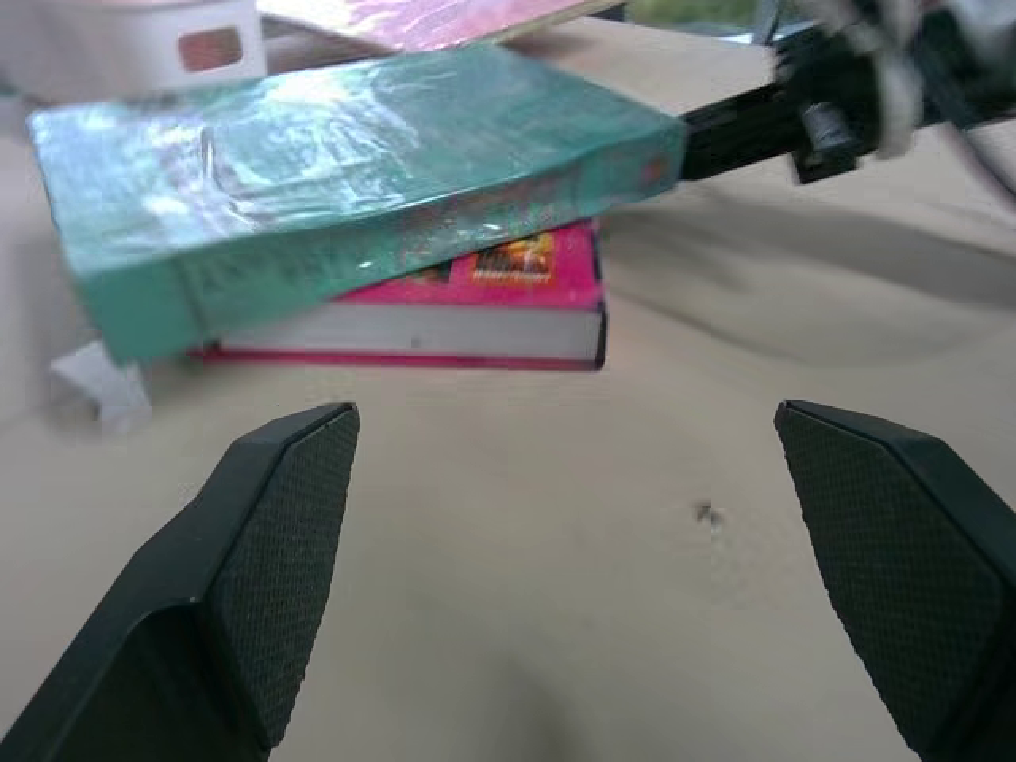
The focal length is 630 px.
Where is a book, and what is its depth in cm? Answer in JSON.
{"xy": [224, 207], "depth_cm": 20.0}
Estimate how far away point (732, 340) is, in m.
0.240
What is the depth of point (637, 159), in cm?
25.2
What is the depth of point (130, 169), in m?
0.219
